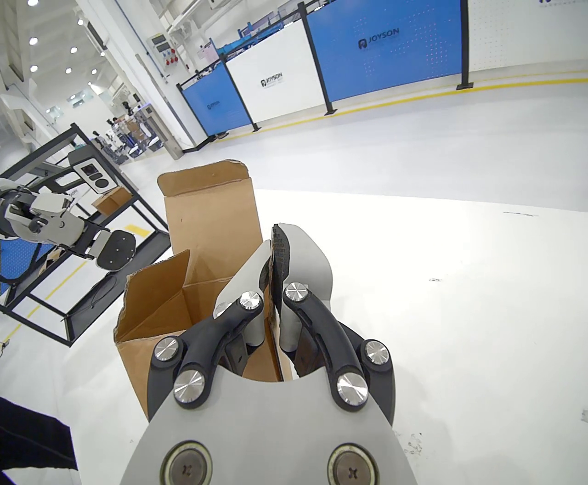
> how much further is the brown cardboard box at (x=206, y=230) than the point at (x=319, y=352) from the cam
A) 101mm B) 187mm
A) 101mm
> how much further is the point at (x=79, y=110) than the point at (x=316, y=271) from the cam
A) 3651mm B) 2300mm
A) 3651mm
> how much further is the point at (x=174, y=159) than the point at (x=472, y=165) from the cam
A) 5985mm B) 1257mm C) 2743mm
C) 2743mm
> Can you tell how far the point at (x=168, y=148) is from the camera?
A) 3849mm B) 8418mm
A) 3849mm
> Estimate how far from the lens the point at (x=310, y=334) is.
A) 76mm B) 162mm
A) 76mm
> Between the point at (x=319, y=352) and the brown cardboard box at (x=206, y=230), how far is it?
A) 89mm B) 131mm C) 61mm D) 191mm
B) 131mm
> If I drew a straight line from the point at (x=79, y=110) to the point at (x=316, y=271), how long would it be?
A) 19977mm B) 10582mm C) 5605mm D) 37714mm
C) 5605mm
